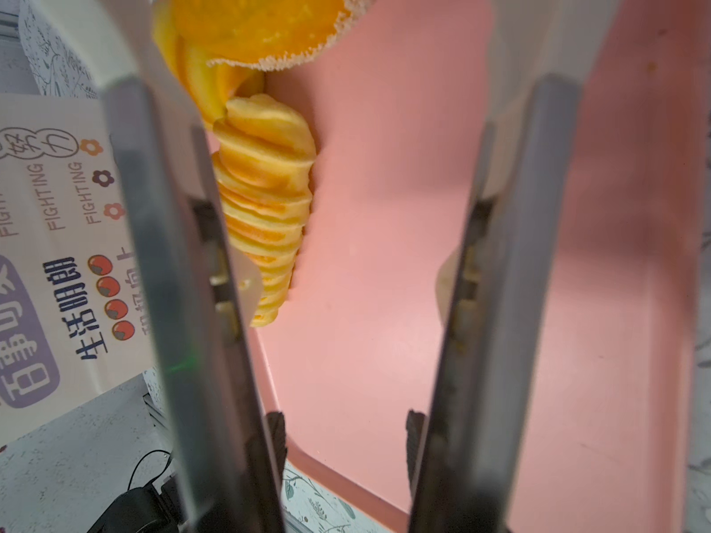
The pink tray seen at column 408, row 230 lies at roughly 6.0in from the camera.
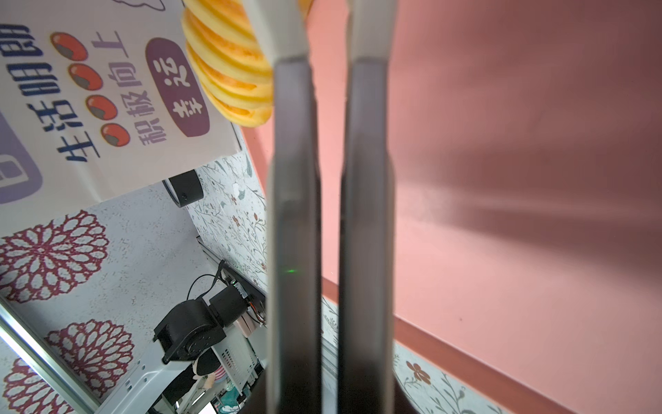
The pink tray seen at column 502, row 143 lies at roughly 3.2in from the camera.
